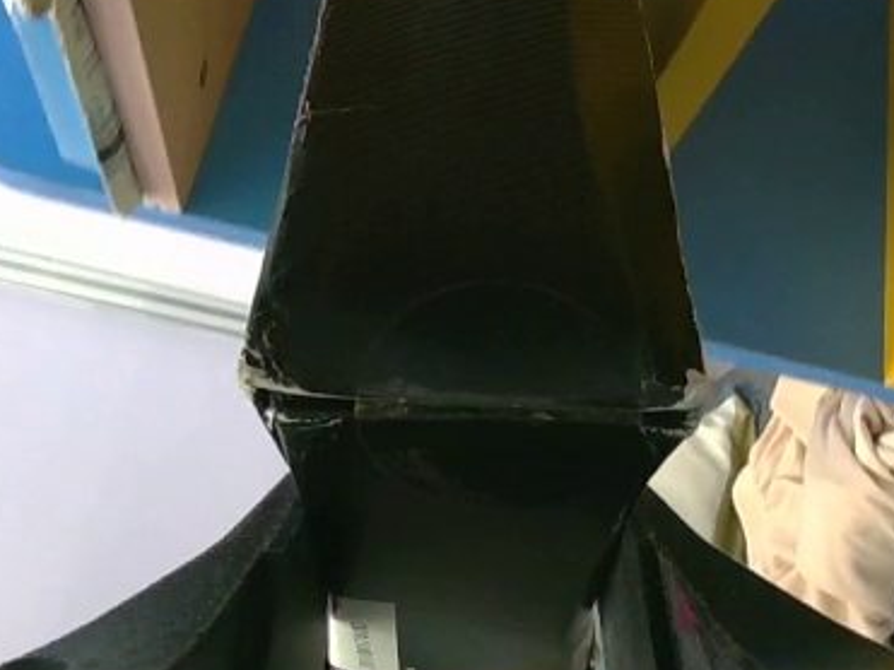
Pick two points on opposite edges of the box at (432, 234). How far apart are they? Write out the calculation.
Actual span ~ 4.5 cm
Edge pixels: (273, 234), (675, 234)
Span in the image = 675 - 273 = 402 px
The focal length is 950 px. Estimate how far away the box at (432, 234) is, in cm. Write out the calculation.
Depth = focal length * actual span / span in the image = 950 * 4.5 / 402 = 10.6 cm
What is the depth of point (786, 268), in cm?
34.5
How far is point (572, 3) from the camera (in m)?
0.123
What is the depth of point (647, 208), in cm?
10.9
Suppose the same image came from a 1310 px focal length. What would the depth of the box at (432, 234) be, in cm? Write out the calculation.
Depth = focal length * actual span / span in the image = 1310 * 4.5 / 402 = 14.7 cm
